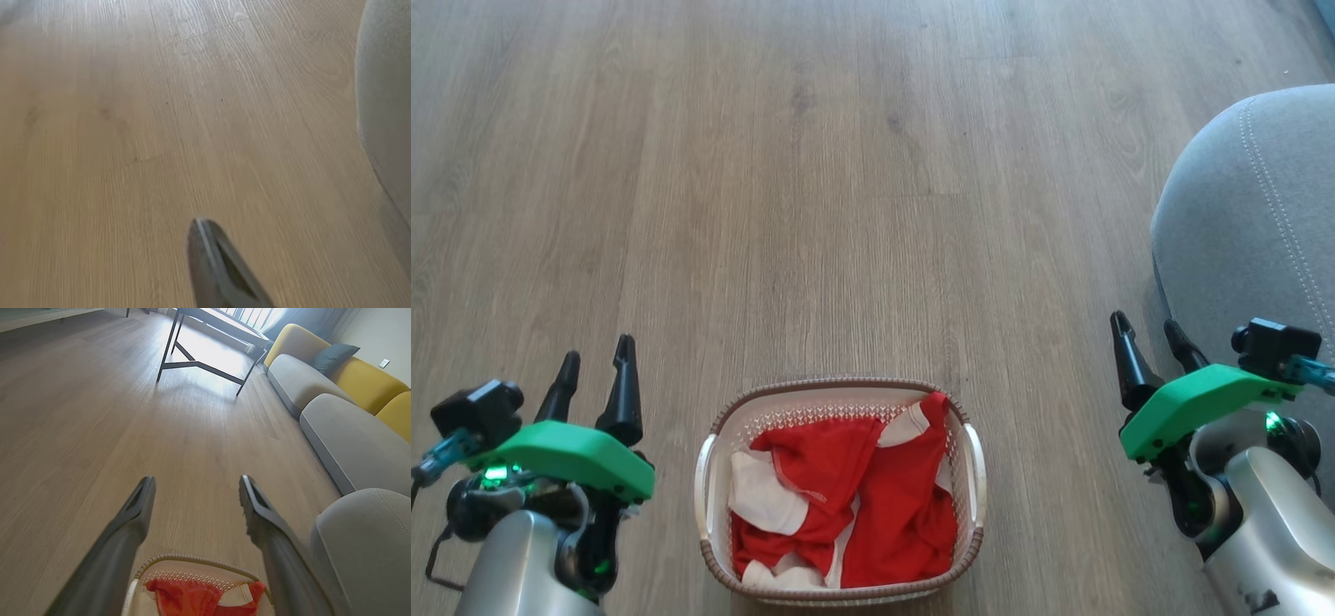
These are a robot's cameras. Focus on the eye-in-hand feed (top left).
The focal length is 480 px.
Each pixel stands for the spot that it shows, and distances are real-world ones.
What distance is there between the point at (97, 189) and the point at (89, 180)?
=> About 2.8 cm
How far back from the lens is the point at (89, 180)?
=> About 76.6 cm
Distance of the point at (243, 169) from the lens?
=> About 71.2 cm
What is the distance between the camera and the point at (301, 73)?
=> About 81.8 cm
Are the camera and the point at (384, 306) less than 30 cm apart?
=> No
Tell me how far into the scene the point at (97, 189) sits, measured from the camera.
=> About 74.8 cm
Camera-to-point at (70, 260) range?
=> About 66.7 cm
